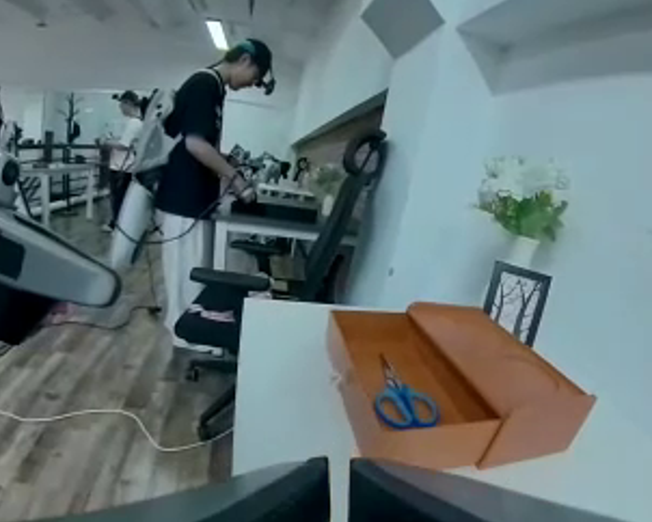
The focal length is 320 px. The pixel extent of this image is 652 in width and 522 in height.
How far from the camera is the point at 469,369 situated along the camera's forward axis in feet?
1.068

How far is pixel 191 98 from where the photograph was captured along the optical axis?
49.73 inches

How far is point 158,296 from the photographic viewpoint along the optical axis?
7.490 feet

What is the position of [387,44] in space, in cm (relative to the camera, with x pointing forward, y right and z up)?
(113.2, 22.6, 83.3)

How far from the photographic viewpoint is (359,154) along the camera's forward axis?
119.3 cm

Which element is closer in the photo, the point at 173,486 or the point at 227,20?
the point at 173,486

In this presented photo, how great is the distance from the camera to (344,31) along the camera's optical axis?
2.622 metres

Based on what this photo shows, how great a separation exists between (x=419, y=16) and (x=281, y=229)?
39.69 inches

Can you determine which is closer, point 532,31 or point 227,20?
point 532,31

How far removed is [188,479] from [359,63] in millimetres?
2386

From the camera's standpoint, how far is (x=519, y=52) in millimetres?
745

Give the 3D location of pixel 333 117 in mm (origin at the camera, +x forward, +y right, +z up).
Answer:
(2552, 56, 1161)

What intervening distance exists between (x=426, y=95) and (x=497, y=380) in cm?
84.7

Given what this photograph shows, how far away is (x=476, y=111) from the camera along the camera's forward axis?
0.879 m

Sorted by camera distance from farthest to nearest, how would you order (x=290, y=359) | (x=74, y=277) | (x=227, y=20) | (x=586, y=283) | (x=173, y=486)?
(x=227, y=20), (x=173, y=486), (x=586, y=283), (x=290, y=359), (x=74, y=277)

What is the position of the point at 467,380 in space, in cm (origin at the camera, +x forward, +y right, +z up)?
(31.6, 15.3, -12.7)

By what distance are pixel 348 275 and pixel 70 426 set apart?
1.357 meters

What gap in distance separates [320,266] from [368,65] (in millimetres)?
1380

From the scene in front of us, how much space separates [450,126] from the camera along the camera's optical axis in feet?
2.905

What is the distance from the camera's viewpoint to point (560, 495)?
0.230 meters

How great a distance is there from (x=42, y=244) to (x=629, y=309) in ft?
2.336

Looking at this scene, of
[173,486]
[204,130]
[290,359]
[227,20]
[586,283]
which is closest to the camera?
[290,359]

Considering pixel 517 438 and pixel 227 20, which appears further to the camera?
pixel 227 20
